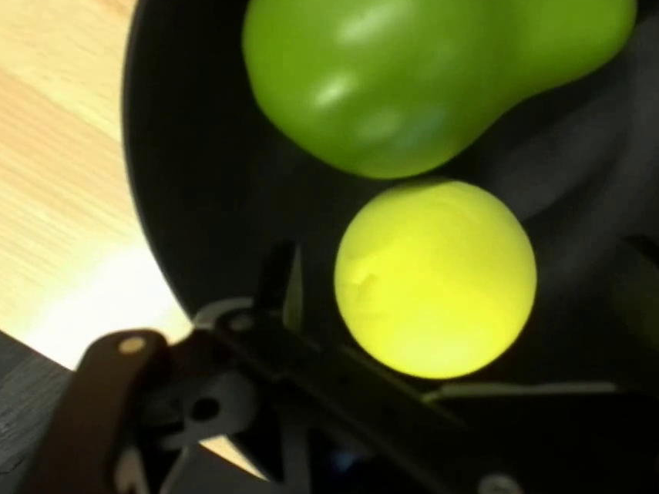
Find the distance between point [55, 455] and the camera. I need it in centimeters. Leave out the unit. 8
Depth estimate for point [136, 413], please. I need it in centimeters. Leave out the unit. 9
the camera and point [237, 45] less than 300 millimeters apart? yes
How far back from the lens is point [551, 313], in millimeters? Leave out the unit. 193
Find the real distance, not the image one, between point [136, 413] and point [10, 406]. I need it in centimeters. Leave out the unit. 185
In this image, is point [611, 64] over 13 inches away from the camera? no
